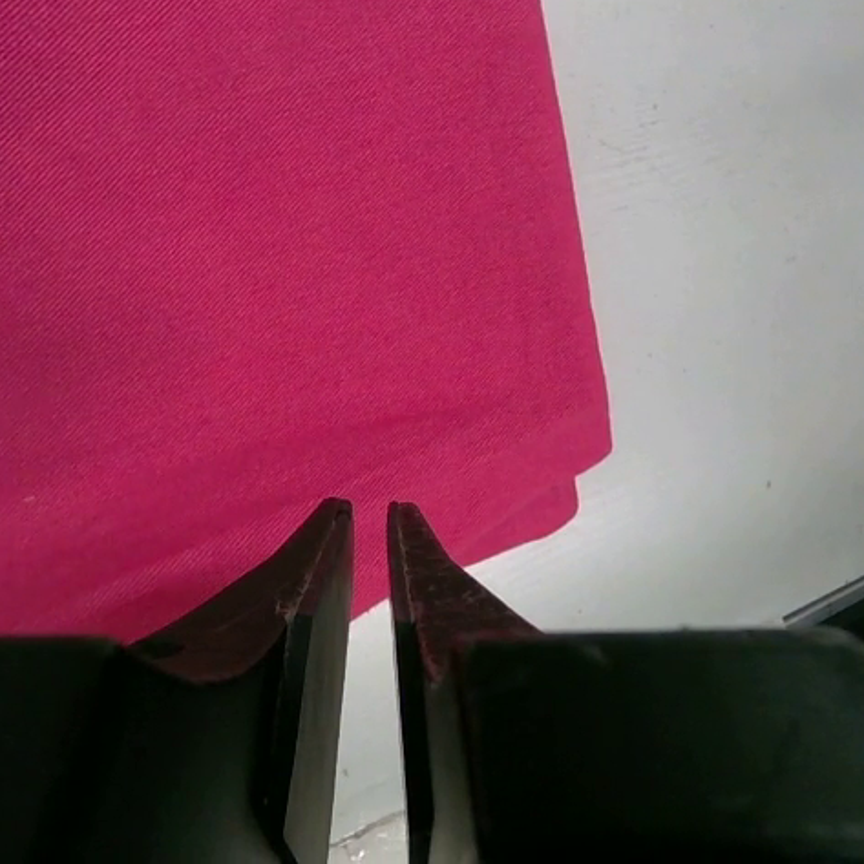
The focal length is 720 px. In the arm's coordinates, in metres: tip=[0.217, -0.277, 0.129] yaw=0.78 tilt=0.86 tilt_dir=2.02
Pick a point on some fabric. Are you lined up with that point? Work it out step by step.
Fabric: pixel (178, 265)
Where the gripper would land if lowered vertically: (273, 456)
Error right in the image ~ -0.029 m
Error up in the image ~ 0.064 m
Image right, in the arm's axes = (cos(yaw), sin(yaw)) = (cos(0.78), sin(0.78)) = (0.711, 0.703)
Image up, in the arm's axes = (-sin(yaw), cos(yaw)) = (-0.703, 0.711)
Move = error right * image right + error up * image up = -0.029 * (0.711, 0.703) + 0.064 * (-0.703, 0.711) = (-0.066, 0.025) m
New position = tip + move = (0.217, -0.277) + (-0.066, 0.025) = (0.151, -0.252) m
Distance to move = sqrt((-0.066)**2 + 0.025**2) = 0.071 m
Lined up (within 0.02 m)? 0.071 >= 0.02, so no
